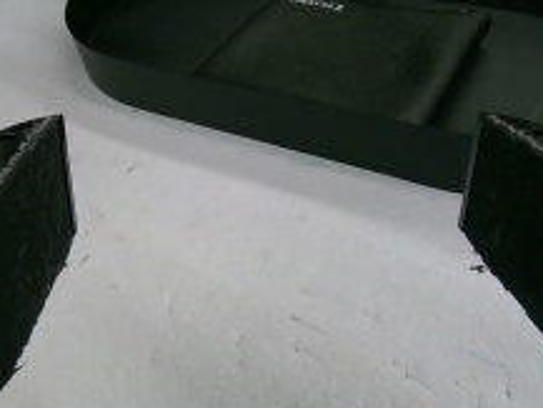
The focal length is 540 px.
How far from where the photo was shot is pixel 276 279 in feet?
0.634

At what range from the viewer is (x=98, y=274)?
19.7 centimetres

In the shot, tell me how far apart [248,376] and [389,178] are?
0.098 m

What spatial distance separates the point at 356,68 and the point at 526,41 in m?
0.093

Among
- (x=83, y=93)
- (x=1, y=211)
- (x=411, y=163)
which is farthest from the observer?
(x=83, y=93)

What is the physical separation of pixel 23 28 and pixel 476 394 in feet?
1.047

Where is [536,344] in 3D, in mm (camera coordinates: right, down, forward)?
(80, 42, 173)

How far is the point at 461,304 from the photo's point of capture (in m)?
0.184

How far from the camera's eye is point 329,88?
23.3 cm

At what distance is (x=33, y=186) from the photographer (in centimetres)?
9.0

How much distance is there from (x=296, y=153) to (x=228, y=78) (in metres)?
0.048

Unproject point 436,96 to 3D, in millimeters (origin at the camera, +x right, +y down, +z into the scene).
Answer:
(67, -44, 227)

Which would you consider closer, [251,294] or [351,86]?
[251,294]

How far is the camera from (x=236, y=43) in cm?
26.2

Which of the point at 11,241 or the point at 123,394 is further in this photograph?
the point at 123,394

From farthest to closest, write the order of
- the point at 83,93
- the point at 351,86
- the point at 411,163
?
the point at 83,93 → the point at 351,86 → the point at 411,163

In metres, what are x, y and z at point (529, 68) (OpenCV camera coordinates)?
(0.118, -0.063, 0.258)

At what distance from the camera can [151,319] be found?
0.183 meters

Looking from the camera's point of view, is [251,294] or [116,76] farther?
[116,76]

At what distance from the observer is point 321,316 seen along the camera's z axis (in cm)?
18.3

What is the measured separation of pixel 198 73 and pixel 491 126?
0.171 meters

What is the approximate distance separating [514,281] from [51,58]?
0.281m

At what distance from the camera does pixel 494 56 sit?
26.5 centimetres
